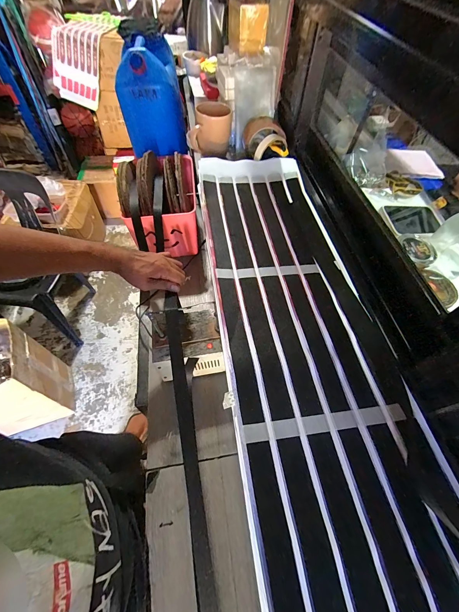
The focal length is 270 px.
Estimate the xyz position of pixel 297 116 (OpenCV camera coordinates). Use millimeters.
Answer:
(146, -409, 579)

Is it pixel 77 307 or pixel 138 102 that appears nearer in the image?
pixel 138 102

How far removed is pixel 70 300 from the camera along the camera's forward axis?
5.670 ft

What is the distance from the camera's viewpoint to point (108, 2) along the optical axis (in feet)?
6.261

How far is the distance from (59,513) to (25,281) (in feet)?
4.474

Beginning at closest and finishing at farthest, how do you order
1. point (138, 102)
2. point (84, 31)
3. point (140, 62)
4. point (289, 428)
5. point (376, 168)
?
point (289, 428) → point (376, 168) → point (140, 62) → point (138, 102) → point (84, 31)

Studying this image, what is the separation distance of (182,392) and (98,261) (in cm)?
30.5

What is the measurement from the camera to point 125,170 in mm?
763

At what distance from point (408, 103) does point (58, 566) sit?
108.6 cm

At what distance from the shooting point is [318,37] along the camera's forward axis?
468 mm

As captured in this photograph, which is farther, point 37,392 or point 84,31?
point 84,31

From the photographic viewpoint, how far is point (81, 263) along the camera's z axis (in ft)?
1.520

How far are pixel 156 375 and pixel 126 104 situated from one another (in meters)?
0.788

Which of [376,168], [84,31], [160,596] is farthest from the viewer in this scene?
[84,31]

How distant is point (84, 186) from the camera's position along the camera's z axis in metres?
1.794

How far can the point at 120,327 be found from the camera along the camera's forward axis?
1610 millimetres

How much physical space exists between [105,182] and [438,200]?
6.647 ft

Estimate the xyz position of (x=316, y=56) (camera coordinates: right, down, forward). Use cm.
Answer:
(15.8, -45.1, 48.8)

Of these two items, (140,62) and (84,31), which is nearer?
(140,62)

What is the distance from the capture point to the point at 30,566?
212 millimetres

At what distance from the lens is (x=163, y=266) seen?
52.8cm

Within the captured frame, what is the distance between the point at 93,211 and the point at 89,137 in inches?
37.48

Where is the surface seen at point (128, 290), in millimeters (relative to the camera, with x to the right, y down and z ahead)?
(-668, -100, 1769)
